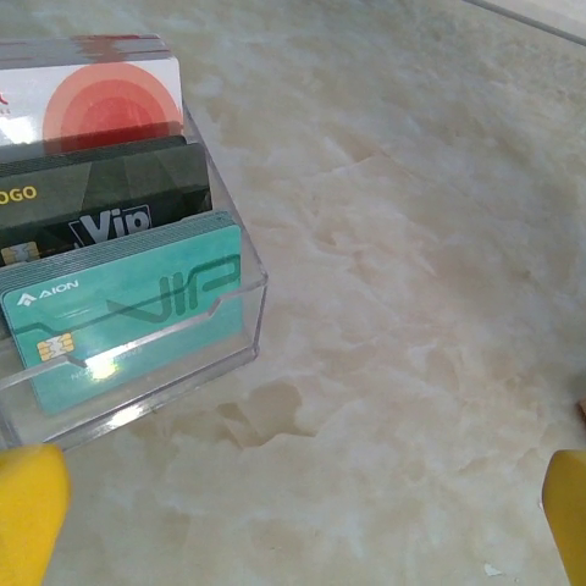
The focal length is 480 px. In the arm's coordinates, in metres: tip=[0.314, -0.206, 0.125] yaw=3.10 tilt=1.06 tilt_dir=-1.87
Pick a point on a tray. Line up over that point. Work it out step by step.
Tray: at (225, 354)
Where the gripper would land: (180, 527)
Gap right in the picture ≈ 0.008 m
Gap up in the picture ≈ 0.069 m
Picture right, in the arm's axes = (cos(yaw), sin(yaw)) = (cos(3.10), sin(3.10)) = (-0.999, 0.042)
Picture up, in the arm's axes = (-sin(yaw), cos(yaw)) = (-0.042, -0.999)
Move = gap right × picture right + gap up × picture up = 0.008 × (-0.999, 0.042) + 0.069 × (-0.042, -0.999) = (-0.011, -0.069) m
Goal = tip + move = (0.314, -0.206) + (-0.011, -0.069) = (0.303, -0.275) m
Length of the move = √((-0.011)² + (-0.069)²) = 0.070 m
Lined up before the move (within 0.02 m)? 0.070 ≥ 0.02, so no
